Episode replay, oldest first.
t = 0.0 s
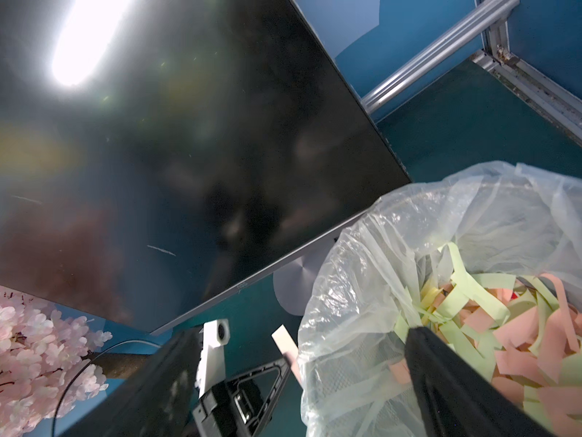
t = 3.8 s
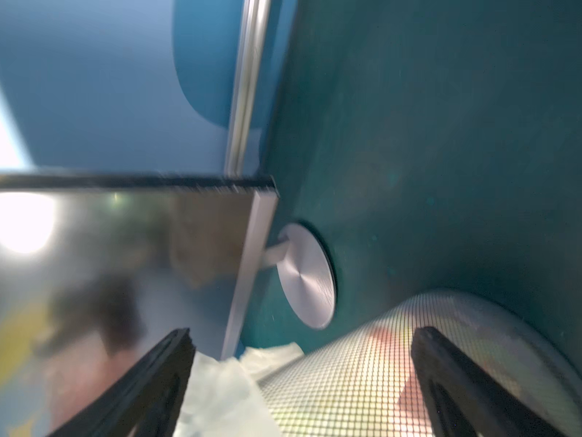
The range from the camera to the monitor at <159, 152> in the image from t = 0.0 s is 24.7 cm.
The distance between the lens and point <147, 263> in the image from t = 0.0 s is 38.6 cm.
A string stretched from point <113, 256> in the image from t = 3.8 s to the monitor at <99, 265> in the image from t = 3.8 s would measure 1.1 cm.
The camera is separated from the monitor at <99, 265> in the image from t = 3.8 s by 17.1 cm.
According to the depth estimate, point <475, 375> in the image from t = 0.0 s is 6.4 cm from the camera.
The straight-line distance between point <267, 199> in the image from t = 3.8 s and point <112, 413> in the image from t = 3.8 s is 13.4 cm.
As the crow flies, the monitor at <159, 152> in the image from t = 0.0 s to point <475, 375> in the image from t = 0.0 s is 27.6 cm.
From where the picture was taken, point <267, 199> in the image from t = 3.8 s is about 18.2 cm away.
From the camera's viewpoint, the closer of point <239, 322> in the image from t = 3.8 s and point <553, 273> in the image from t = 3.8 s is point <553, 273> in the image from t = 3.8 s.
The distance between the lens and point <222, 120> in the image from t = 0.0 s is 22.5 cm.
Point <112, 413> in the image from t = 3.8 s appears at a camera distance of 6.6 cm.
